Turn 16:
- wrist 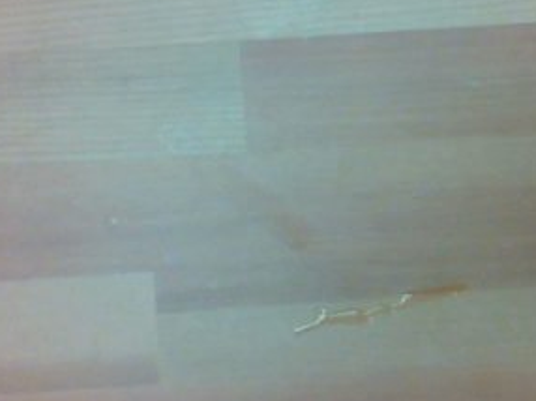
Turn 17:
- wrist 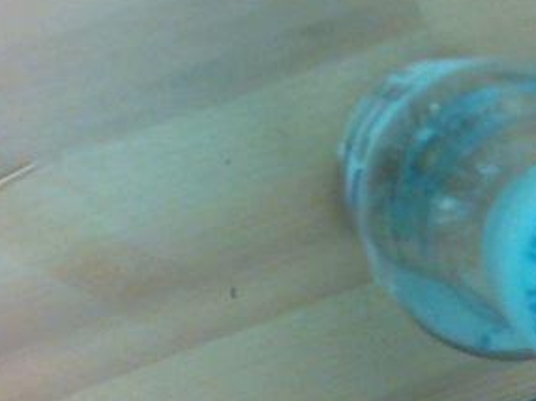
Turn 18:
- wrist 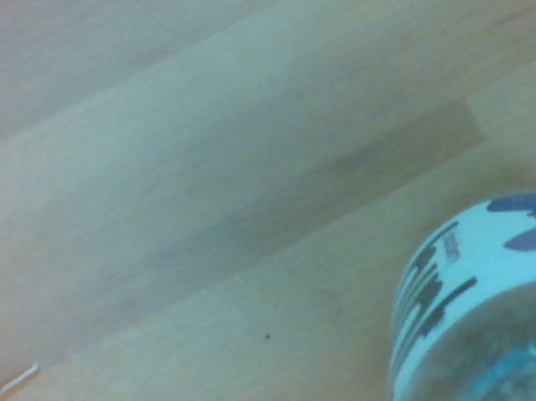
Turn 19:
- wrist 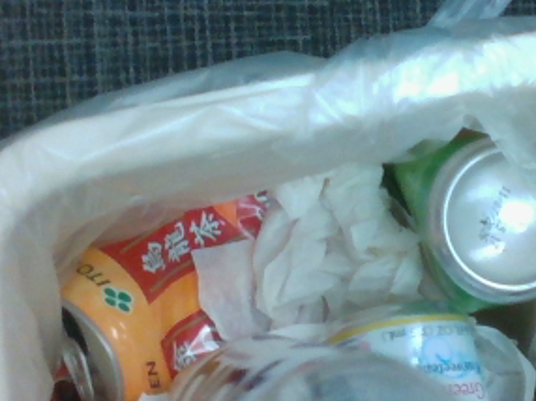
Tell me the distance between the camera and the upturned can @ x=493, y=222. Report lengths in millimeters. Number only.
398
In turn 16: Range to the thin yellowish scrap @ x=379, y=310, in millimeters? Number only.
432
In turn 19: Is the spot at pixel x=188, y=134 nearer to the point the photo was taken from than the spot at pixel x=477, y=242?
Yes.
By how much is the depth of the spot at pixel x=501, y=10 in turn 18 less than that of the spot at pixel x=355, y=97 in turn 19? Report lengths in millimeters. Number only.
56
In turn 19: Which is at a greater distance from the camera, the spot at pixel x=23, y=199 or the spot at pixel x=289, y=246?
spot at pixel x=289, y=246
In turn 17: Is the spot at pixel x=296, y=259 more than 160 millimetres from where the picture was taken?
Yes.
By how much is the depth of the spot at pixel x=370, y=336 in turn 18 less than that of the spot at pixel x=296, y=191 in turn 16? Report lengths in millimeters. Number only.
134
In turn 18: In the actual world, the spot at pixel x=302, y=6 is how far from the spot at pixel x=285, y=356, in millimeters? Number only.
91
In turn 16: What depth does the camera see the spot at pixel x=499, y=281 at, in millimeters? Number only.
428
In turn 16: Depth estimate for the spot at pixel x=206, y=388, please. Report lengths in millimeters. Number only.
438
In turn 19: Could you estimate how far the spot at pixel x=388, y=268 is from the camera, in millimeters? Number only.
442
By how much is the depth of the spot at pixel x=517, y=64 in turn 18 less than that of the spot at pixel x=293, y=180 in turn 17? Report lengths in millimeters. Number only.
81
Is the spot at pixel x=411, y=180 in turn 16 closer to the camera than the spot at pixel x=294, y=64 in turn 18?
No.
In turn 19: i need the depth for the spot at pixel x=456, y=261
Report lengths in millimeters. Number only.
397
